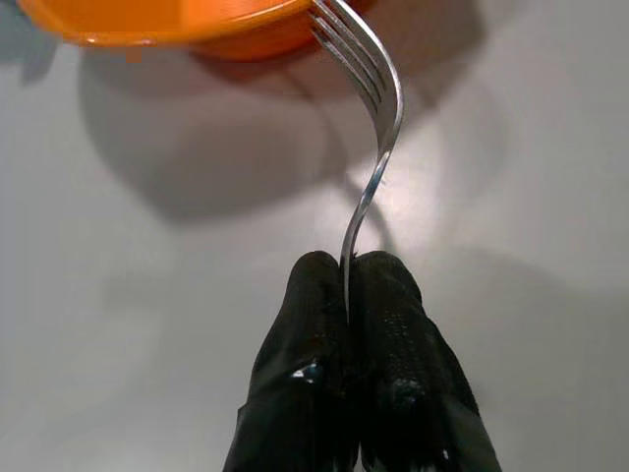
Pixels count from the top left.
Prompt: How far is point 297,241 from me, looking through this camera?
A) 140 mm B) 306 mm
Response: A) 140 mm

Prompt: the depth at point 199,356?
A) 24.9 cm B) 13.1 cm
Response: B) 13.1 cm

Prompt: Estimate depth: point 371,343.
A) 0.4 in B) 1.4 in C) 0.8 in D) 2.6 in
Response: D) 2.6 in

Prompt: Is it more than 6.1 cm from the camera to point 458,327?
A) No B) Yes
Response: B) Yes

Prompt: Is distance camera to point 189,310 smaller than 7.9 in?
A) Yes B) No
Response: A) Yes

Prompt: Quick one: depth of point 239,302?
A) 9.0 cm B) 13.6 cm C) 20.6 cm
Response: B) 13.6 cm

